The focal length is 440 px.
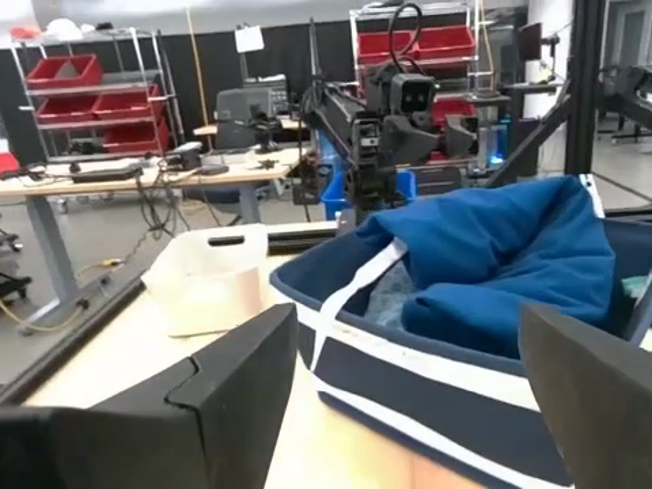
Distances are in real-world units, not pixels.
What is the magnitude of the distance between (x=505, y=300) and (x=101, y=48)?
5.354 meters

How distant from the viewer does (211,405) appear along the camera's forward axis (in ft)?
0.210

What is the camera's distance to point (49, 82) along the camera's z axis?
4408 mm

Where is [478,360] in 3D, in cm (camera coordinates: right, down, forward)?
(9.3, 7.1, 25.9)

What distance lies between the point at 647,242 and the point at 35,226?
296.0 centimetres

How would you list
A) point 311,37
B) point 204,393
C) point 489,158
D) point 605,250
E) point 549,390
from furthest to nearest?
point 311,37
point 489,158
point 605,250
point 549,390
point 204,393

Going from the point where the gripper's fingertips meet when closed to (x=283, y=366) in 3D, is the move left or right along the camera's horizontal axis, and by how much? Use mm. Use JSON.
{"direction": "left", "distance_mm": 30}

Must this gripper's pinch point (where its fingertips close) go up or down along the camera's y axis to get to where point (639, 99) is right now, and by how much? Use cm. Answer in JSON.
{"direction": "up", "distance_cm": 27.1}

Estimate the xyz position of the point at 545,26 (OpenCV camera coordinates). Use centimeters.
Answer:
(188.1, -187.3, 358.4)

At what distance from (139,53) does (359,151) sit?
4.818 meters

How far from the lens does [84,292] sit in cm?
284.1

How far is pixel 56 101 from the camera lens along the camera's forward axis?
4.525 metres

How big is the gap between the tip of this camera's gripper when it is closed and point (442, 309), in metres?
0.198

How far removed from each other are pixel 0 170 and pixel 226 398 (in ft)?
9.517

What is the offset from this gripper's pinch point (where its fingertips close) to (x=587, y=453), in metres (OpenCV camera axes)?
(0.025, 0.018, -0.034)

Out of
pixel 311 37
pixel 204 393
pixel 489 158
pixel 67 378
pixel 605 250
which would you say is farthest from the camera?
pixel 311 37

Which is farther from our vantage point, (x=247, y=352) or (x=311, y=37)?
(x=311, y=37)

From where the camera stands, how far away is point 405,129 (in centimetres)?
55.4

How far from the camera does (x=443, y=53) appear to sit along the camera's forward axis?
3.632 metres

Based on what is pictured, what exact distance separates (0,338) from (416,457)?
2.775 m

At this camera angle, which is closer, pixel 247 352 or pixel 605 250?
pixel 247 352

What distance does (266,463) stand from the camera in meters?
0.088

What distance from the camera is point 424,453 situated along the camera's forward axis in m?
0.351

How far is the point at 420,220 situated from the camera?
37.2 centimetres

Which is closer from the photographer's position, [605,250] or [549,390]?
[549,390]

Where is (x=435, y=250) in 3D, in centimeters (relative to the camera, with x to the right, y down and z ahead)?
(9.2, 0.5, 35.9)

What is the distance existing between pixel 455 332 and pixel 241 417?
0.246 m
